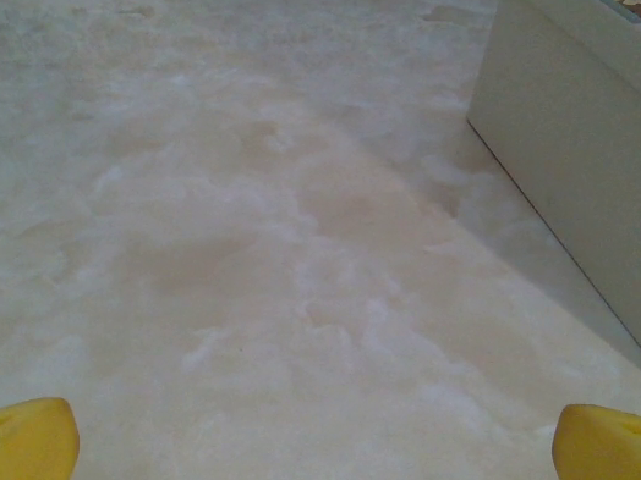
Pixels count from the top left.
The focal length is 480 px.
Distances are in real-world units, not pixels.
point-to-point distance pixel column 251, row 380–pixel column 518, row 165:
149 mm
pixel column 255, row 56 depth from viewpoint:
297 mm
pixel column 629, row 331 depth value:
171 mm
camera range to pixel column 445, row 410:
153 mm
pixel column 491, row 244 observed depth:
198 mm
pixel column 38, row 81 z-depth:
280 mm
